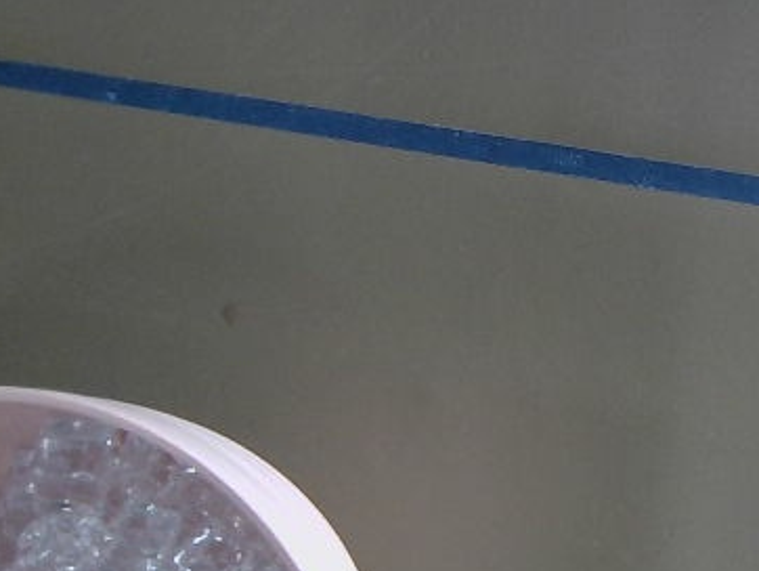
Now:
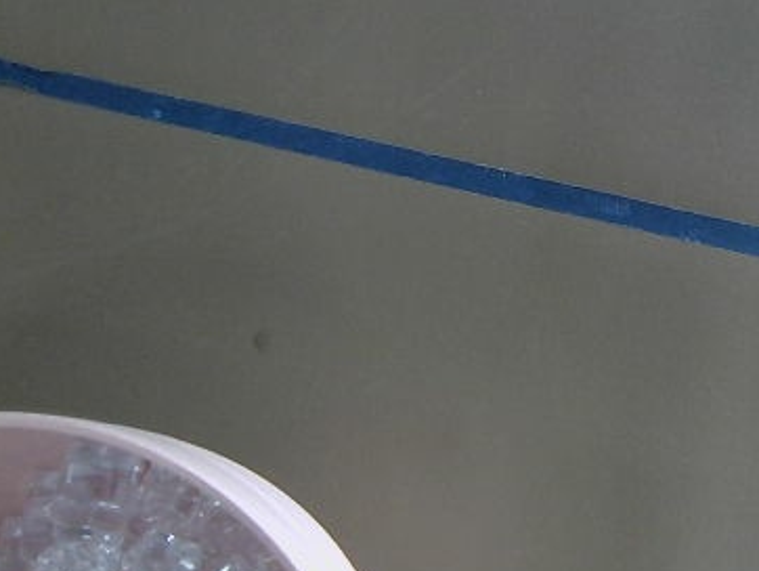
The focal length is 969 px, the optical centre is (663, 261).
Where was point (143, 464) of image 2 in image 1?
[118, 435]
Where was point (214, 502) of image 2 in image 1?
[189, 469]
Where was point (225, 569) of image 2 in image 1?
[204, 534]
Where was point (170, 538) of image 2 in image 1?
[150, 507]
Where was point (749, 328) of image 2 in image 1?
[708, 269]
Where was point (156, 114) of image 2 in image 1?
[110, 96]
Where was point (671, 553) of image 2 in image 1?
[646, 494]
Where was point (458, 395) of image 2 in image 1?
[426, 354]
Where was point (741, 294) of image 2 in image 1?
[698, 237]
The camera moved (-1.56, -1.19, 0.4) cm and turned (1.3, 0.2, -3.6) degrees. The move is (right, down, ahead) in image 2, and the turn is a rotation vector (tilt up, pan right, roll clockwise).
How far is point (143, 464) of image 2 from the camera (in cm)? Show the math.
Match in image 1: (118, 435)
Lens distortion: small
Without the rotation = (118, 435) rotated by (-1.3, -0.2, 3.6) degrees = (101, 423)
Disparity in x = 101 - 143 = -42 px
Pixels from centre = 101 - 663 = -562 px
Depth = (focal length · move right - pixels from centre · move ahead) / disparity = (969 · (-1.56) - (-562) · 0.4) / (-42) = (-1511.64 - (-224.8)) / (-42) = -1286.84 / (-42) = 30.6 cm
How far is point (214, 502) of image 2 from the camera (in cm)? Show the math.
Match in image 1: (189, 469)
Lens distortion: small
Without the rotation = (189, 469) rotated by (-1.3, -0.2, 3.6) degrees = (170, 462)
Disparity in x = 170 - 214 = -44 px
Pixels from centre = 170 - 663 = -493 px
Depth = (focal length · move right - pixels from centre · move ahead) / disparity = (969 · (-1.56) - (-493) · 0.4) / (-44) = (-1511.64 - (-197.2)) / (-44) = -1314.44 / (-44) = 29.9 cm
